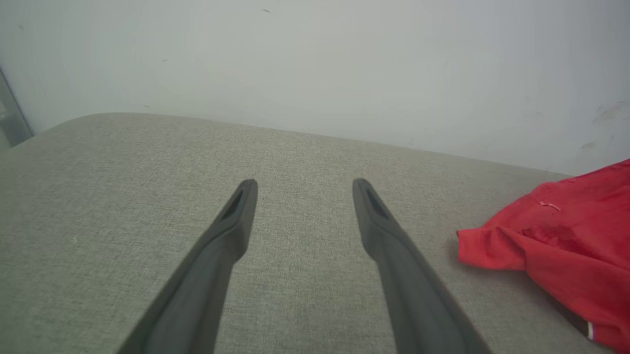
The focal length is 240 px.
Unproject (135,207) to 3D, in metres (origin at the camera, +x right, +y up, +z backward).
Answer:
(-0.160, -0.035, -0.214)

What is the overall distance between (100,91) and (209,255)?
2.218ft

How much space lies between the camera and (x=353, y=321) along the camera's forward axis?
0.538 ft

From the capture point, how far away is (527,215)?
24.2 centimetres

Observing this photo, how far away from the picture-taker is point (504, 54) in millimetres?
478

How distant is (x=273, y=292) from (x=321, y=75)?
44.3 cm

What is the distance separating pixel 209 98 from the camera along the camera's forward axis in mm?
534

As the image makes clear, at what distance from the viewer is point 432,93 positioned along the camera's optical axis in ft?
1.72

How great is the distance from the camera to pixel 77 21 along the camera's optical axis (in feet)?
1.47

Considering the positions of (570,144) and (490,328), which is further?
(570,144)

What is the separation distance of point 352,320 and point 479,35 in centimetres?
56.4

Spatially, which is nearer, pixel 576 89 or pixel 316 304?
pixel 316 304

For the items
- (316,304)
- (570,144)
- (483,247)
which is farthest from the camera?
(570,144)

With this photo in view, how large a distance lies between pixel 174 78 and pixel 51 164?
32.3 cm

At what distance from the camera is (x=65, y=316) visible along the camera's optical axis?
13.9cm

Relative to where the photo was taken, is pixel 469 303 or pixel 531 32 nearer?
pixel 469 303

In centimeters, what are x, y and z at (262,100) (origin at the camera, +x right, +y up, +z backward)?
(-11.2, 15.5, -53.5)

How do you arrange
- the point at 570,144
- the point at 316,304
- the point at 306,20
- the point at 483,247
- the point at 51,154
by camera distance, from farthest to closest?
the point at 570,144 → the point at 306,20 → the point at 51,154 → the point at 483,247 → the point at 316,304

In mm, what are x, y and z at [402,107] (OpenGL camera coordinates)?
(204, 141, -543)

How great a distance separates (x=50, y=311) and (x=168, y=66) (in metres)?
0.49

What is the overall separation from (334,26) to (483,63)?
320 mm

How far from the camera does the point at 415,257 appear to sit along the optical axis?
68 millimetres

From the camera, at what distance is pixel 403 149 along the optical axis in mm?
411
